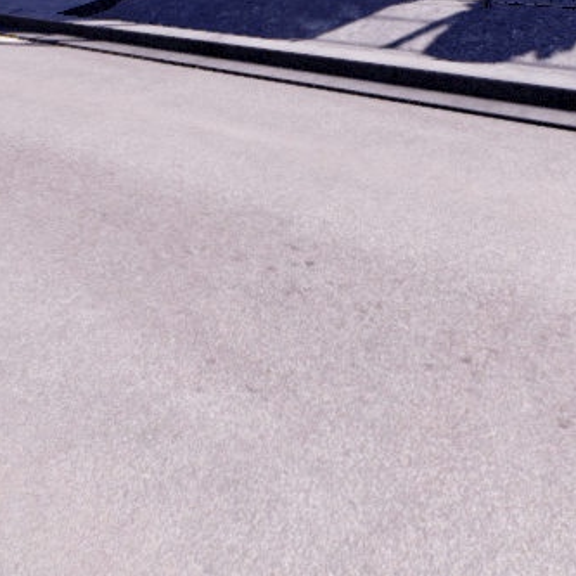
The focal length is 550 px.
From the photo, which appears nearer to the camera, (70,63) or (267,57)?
(267,57)

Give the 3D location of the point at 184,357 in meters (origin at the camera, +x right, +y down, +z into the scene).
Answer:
(-0.65, 0.39, 3.57)

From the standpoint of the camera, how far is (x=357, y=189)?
4866 mm

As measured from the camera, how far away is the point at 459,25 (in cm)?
812

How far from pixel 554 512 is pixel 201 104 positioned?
543 cm

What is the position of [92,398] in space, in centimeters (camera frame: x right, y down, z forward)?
(-115, 61, 338)

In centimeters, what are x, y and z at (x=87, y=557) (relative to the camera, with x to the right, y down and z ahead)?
(-92, 118, 275)

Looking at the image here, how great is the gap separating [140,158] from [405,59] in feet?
11.2

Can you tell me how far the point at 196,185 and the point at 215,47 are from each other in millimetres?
3535

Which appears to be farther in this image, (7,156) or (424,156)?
(7,156)

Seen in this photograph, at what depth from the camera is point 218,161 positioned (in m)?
5.39

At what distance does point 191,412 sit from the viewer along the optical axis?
3274 millimetres

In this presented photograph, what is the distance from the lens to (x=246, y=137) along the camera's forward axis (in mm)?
5753

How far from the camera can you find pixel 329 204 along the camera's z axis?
4710 millimetres

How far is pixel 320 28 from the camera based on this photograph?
8.87 metres

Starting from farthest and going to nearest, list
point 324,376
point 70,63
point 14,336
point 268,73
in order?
point 70,63, point 268,73, point 14,336, point 324,376

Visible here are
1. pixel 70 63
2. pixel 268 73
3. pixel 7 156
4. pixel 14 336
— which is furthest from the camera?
pixel 70 63

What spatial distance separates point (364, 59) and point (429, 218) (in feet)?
9.99

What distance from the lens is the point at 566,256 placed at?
13.3ft

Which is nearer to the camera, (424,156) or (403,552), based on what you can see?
(403,552)

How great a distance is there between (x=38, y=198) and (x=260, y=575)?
390 centimetres

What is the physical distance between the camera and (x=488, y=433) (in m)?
3.08

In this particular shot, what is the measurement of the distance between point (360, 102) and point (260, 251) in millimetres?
2906
